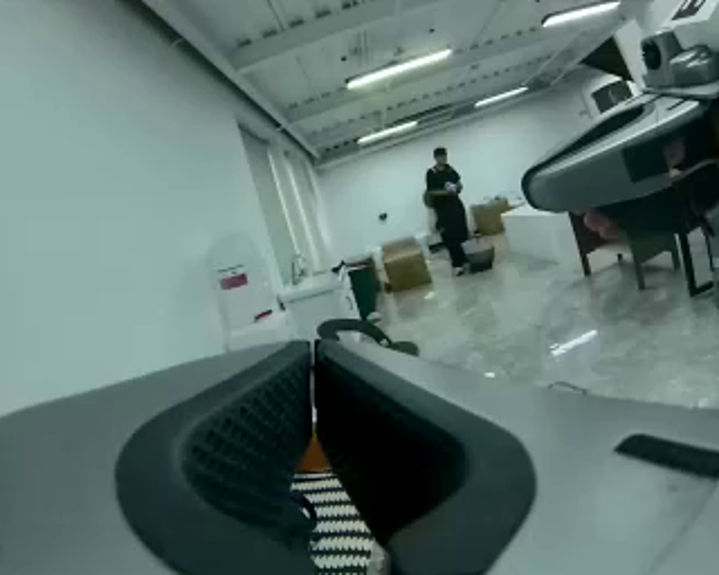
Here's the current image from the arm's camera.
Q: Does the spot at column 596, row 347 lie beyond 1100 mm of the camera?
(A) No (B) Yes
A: (B)
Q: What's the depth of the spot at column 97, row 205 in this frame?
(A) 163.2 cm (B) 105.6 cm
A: (B)
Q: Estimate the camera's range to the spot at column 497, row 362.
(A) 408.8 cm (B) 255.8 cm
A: (B)
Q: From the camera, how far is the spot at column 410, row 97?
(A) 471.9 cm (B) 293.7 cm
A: (A)
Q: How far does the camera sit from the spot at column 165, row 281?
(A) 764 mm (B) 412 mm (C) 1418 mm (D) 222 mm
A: (C)
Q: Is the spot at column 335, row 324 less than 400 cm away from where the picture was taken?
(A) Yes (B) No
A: (A)
